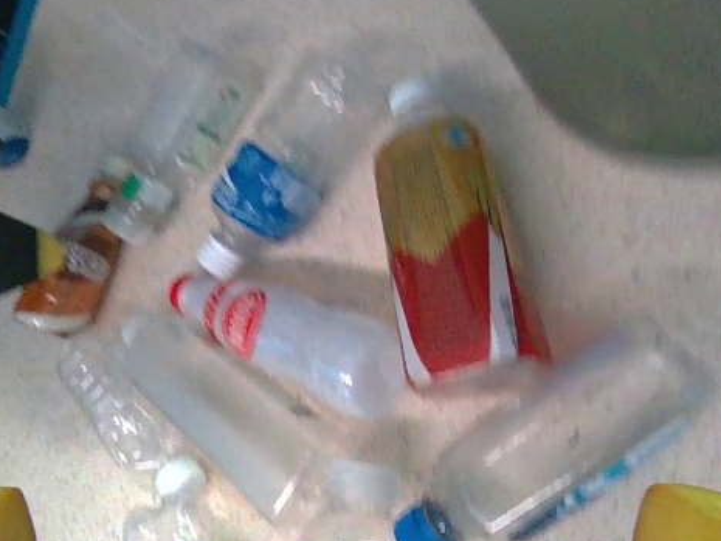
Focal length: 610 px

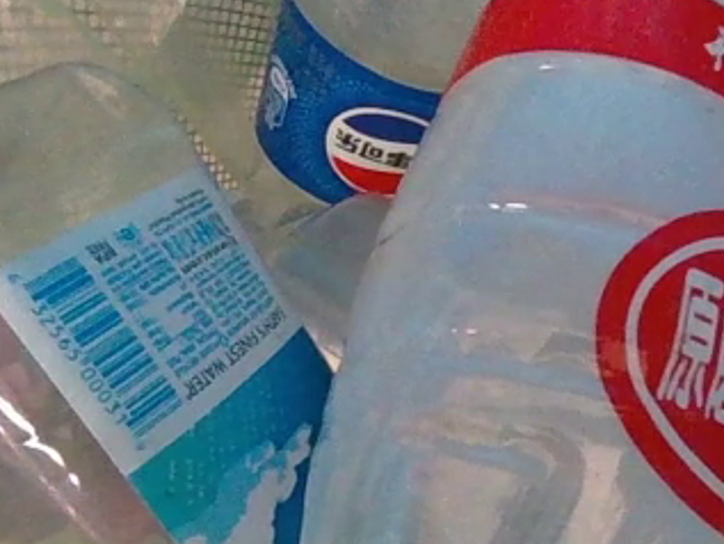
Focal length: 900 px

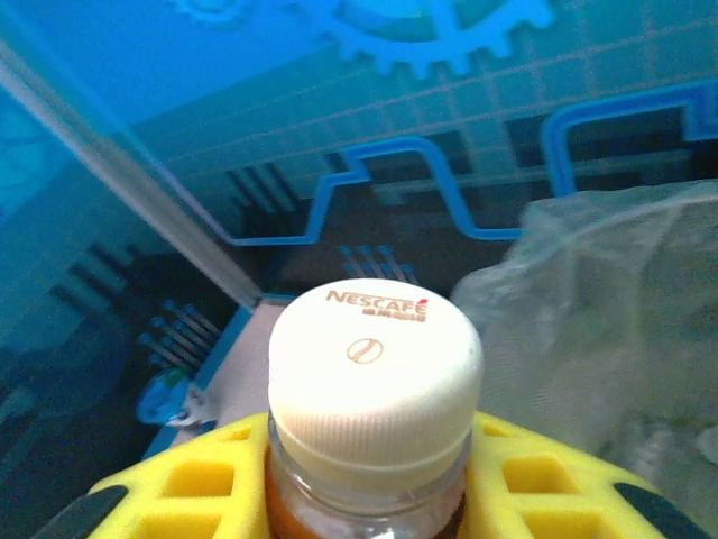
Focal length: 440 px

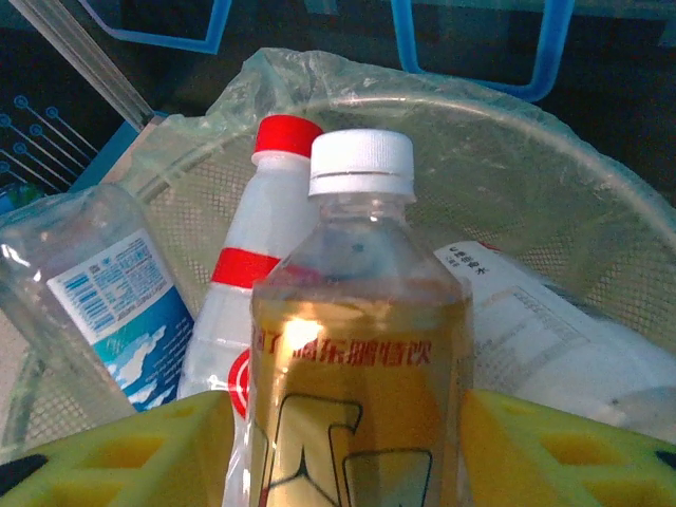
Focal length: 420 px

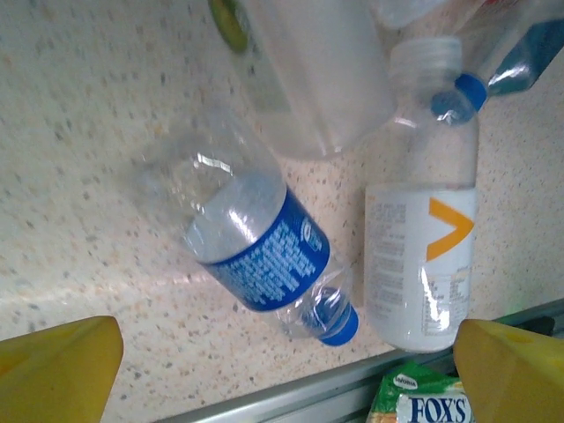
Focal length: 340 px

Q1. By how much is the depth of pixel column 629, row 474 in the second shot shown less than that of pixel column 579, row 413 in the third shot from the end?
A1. 28.8cm

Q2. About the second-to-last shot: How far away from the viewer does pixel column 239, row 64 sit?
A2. ~49.8cm

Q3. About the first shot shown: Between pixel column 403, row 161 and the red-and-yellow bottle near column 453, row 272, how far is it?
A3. ~7.1cm

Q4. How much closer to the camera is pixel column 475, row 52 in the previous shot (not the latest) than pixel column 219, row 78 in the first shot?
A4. 13.0cm

